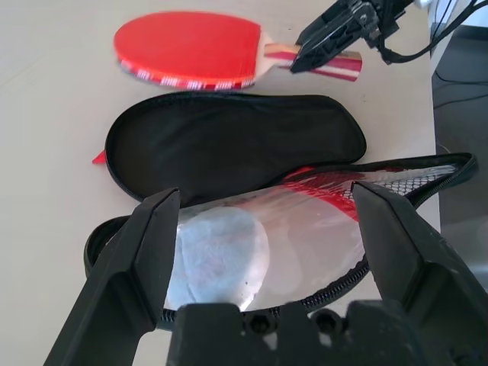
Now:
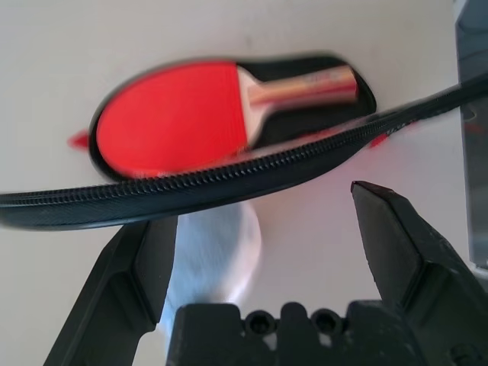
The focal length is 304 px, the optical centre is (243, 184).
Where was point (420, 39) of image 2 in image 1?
[404, 88]
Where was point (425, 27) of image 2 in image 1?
[408, 77]
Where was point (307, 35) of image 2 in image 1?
[304, 78]
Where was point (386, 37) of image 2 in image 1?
[374, 84]
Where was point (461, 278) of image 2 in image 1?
on the gripper
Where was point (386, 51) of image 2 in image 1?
[375, 96]
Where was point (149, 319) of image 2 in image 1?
on the gripper
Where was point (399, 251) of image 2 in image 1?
on the gripper
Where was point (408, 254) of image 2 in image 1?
on the gripper
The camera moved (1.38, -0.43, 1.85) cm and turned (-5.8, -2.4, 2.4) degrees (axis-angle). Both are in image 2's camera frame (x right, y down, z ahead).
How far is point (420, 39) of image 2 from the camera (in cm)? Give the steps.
In image 1: (404, 88)
Lens distortion: small
Corrected for the turn = (404, 88) rotated by (5.8, 2.4, -2.4) degrees = (422, 43)
Shift in y = 43 - 39 = 4 px, too small to triangulate
Depth ≈ 35.5 cm
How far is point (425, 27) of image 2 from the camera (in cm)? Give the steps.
In image 1: (408, 77)
Lens distortion: small
Corrected for the turn = (408, 77) rotated by (5.8, 2.4, -2.4) degrees = (427, 30)
Shift in y = 30 - 27 = 3 px, too small to triangulate
Depth ≈ 36.4 cm
